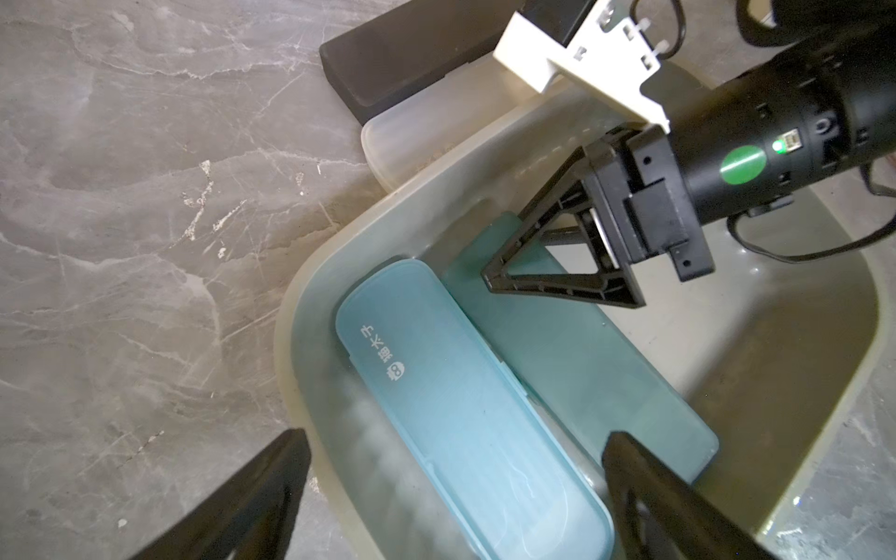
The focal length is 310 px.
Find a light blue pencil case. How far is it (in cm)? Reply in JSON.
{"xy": [524, 504], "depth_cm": 18.5}
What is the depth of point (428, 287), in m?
0.214
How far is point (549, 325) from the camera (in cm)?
21.2
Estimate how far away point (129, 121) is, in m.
0.244
